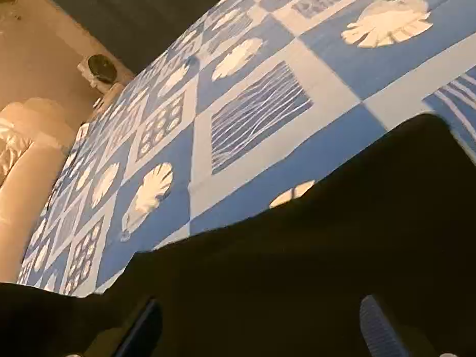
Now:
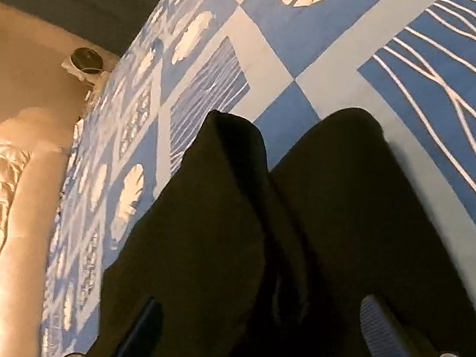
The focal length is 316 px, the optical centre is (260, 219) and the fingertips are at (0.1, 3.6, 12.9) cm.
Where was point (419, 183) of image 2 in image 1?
out of view
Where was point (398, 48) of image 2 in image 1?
[456, 89]
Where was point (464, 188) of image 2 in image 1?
out of view
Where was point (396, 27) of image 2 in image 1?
[455, 73]
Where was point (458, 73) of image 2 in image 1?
out of view
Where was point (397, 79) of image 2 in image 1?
[457, 110]
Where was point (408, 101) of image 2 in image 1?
[465, 127]
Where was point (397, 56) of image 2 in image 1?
[455, 95]
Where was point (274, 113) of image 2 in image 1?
[339, 126]
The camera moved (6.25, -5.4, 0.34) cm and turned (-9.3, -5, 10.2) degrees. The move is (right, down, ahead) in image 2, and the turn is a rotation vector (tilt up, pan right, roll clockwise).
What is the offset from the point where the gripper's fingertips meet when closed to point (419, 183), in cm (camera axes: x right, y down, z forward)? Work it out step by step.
Match in image 1: out of view, so can't triangulate
Depth ≈ 13.7 cm
Right of the camera ≈ 7.6 cm
Down from the camera ≈ -1.7 cm
Offset = (right, down, depth) - fingertips = (7.6, -1.7, 13.7) - (0.1, 3.6, 12.9) = (7.5, -5.3, 0.8) cm
If I closed now, would that point be between the fingertips? no
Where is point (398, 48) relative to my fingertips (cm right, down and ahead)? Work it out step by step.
Match in image 1: (456, 89)
Lens distortion: too large to triangulate
Depth ≈ 16.3 cm
Right of the camera ≈ 8.7 cm
Down from the camera ≈ -10.6 cm
Offset = (right, down, depth) - fingertips = (8.7, -10.6, 16.3) - (0.1, 3.6, 12.9) = (8.6, -14.2, 3.4) cm
If I closed now, would that point be between the fingertips? no
